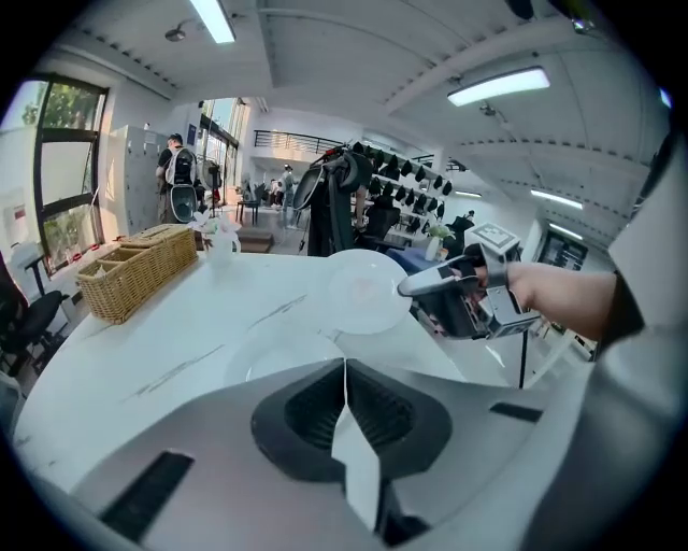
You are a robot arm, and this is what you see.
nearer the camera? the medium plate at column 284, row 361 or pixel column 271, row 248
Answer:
Measured from the camera, the closer of the medium plate at column 284, row 361 and pixel column 271, row 248 is the medium plate at column 284, row 361.
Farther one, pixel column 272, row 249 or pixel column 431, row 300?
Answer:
Looking at pixel column 272, row 249 and pixel column 431, row 300, the one further back is pixel column 272, row 249.
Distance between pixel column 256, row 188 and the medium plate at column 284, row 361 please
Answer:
A string stretched from pixel column 256, row 188 to the medium plate at column 284, row 361 would measure 3462 millimetres.
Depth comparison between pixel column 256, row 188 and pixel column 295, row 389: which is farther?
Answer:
Of pixel column 256, row 188 and pixel column 295, row 389, the more distant from the viewpoint is pixel column 256, row 188.
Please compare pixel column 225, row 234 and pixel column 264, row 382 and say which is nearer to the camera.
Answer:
Between pixel column 225, row 234 and pixel column 264, row 382, the one that comes first in depth is pixel column 264, row 382.
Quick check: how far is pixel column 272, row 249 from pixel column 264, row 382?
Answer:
Pixel column 264, row 382 lies at a distance from pixel column 272, row 249 of about 2841 millimetres.
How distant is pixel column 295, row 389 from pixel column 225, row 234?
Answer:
Measured point to point, pixel column 225, row 234 and pixel column 295, row 389 are 396 millimetres apart.
